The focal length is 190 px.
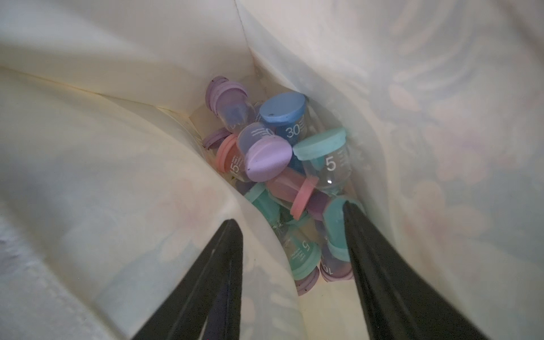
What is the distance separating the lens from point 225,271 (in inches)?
3.12

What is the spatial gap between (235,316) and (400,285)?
0.213 ft

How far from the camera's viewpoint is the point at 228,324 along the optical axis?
7.7 centimetres

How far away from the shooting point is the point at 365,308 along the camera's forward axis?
74 millimetres

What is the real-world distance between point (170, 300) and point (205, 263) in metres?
0.01

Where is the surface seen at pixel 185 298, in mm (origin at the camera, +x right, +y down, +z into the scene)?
(-26, 37, 56)

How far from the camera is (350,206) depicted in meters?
0.09

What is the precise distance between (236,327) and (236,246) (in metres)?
0.03

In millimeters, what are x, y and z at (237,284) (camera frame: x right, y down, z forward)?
(-16, 51, 86)

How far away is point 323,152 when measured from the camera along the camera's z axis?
0.13 meters

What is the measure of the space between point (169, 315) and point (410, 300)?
0.07 metres

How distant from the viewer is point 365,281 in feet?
0.24

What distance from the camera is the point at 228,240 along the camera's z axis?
8.1cm

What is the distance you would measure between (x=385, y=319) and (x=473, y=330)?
2.0cm

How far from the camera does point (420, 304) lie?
4.9 cm

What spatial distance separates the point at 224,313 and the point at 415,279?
0.07m

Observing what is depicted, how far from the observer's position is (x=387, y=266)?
0.198ft

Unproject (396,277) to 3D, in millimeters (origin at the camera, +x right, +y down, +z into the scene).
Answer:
(37, 32, 57)
